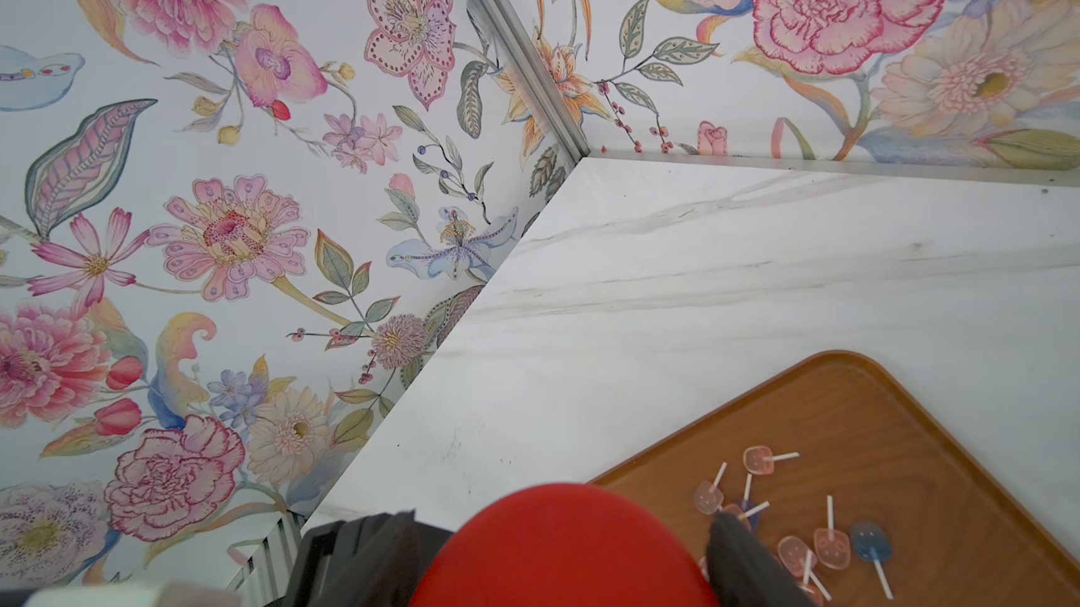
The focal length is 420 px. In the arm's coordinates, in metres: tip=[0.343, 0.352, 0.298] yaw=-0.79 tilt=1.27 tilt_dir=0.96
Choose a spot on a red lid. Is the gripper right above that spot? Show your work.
Red lid: at (562, 601)
Spot straight below the gripper: (566, 544)
Gap right in the picture ≈ 0.005 m
Gap up in the picture ≈ -0.012 m
Picture right, in the arm's axes = (cos(yaw), sin(yaw)) = (cos(-0.79), sin(-0.79)) = (0.704, -0.710)
Picture up, in the arm's axes = (-sin(yaw), cos(yaw)) = (0.710, 0.704)
Move = gap right × picture right + gap up × picture up = 0.005 × (0.704, -0.710) + (-0.012) × (0.710, 0.704) = (-0.005, -0.012) m
Target = tip + move = (0.343, 0.352) + (-0.005, -0.012) = (0.338, 0.340) m
Length of the move = √((-0.005)² + (-0.012)²) = 0.013 m
Lined up (within 0.02 m)? 0.013 < 0.02, so yes
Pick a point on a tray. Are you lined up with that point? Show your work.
Tray: at (952, 459)
Spot straight below the gripper: (566, 544)
Gap right in the picture ≈ 0.142 m
Gap up in the picture ≈ 0.096 m
Picture right, in the arm's axes = (cos(yaw), sin(yaw)) = (cos(-0.79), sin(-0.79)) = (0.704, -0.710)
Picture up, in the arm's axes = (-sin(yaw), cos(yaw)) = (0.710, 0.704)
Move = gap right × picture right + gap up × picture up = 0.142 × (0.704, -0.710) + 0.096 × (0.710, 0.704) = (0.168, -0.033) m
Target = tip + move = (0.343, 0.352) + (0.168, -0.033) = (0.511, 0.319) m
Length of the move = √(0.168² + (-0.033)²) = 0.171 m
Lined up (within 0.02 m)? 0.171 ≥ 0.02, so no
